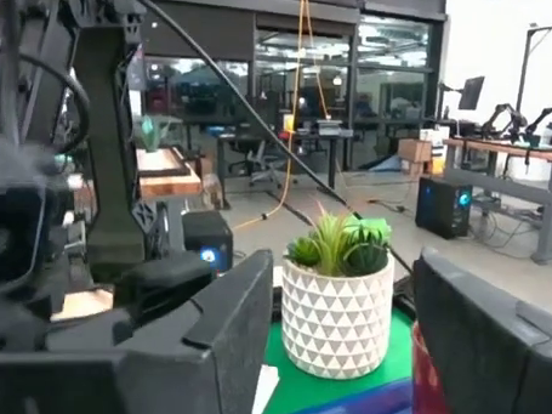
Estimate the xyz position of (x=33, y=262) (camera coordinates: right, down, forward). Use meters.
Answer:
(-0.089, 0.021, 0.154)

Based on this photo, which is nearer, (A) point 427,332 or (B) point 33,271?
(A) point 427,332

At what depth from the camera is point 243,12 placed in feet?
13.448

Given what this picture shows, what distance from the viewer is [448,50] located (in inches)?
196.56

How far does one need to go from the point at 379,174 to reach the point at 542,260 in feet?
8.621

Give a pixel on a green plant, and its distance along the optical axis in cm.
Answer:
(339, 300), 40.5 cm

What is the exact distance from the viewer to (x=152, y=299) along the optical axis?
0.649 ft

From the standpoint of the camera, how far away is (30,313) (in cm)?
15.5

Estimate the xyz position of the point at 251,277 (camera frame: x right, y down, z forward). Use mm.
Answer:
(-5, 15, 85)

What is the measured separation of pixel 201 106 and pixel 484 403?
4297mm

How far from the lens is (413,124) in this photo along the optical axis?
5.090 metres

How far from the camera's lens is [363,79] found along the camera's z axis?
4757 mm

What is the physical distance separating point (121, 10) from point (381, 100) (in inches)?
193.31

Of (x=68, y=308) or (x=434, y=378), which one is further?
(x=68, y=308)

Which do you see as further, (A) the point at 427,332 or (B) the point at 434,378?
(B) the point at 434,378

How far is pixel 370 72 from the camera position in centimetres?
476.9

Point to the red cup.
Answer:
(428, 383)

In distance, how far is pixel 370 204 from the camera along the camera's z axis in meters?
3.990

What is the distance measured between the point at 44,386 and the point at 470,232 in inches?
144.77
